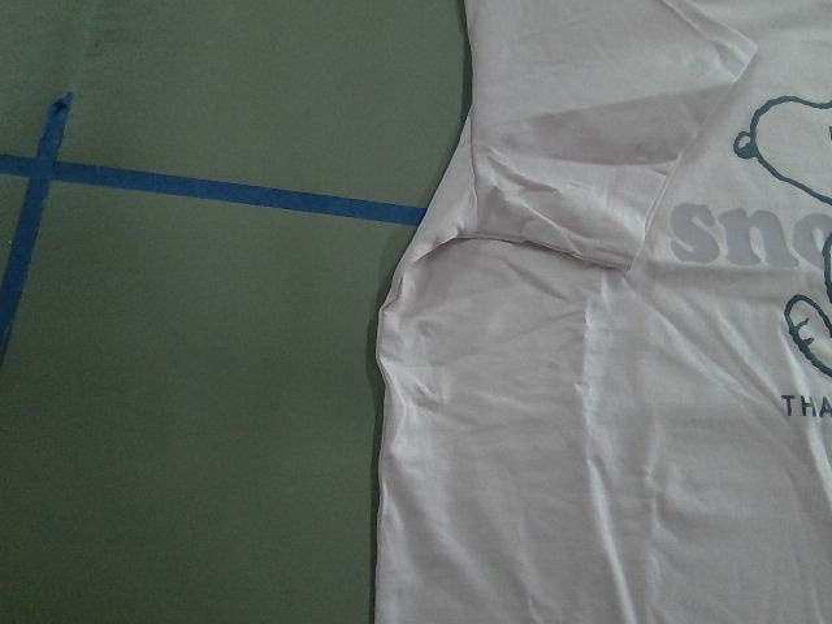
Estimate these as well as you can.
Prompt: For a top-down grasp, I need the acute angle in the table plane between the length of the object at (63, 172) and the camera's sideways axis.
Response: ~6°.

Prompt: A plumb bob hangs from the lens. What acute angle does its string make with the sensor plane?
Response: ~76°.

